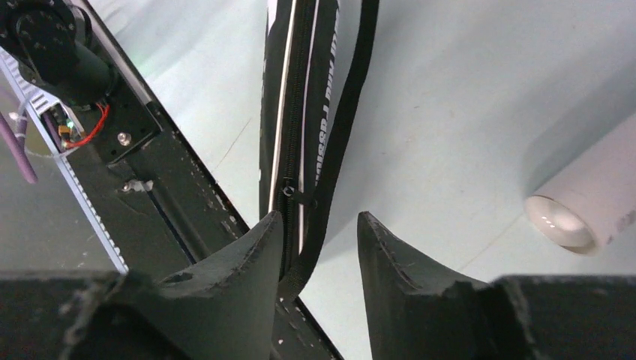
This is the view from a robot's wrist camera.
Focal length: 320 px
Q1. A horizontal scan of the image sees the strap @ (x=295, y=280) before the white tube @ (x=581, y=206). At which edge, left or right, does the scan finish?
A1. right

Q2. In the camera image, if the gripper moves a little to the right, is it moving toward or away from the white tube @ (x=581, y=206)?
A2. toward

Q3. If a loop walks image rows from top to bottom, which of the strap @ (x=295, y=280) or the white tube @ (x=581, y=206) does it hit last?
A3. the strap

